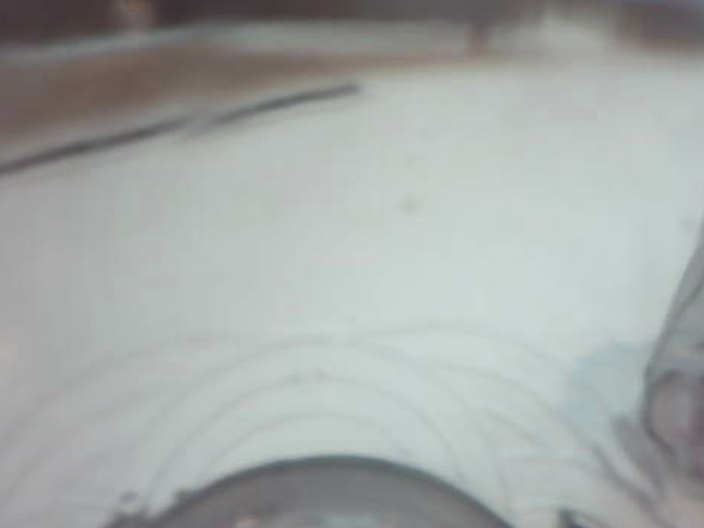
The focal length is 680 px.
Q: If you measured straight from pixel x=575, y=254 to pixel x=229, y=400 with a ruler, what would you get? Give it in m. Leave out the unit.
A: 0.203
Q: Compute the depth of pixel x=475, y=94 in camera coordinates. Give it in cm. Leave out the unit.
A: 52.3
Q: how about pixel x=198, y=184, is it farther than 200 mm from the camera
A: yes
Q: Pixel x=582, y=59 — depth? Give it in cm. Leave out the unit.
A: 61.6
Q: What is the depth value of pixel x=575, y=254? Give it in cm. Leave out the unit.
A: 36.4
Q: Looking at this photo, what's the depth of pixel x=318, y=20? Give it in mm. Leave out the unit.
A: 605
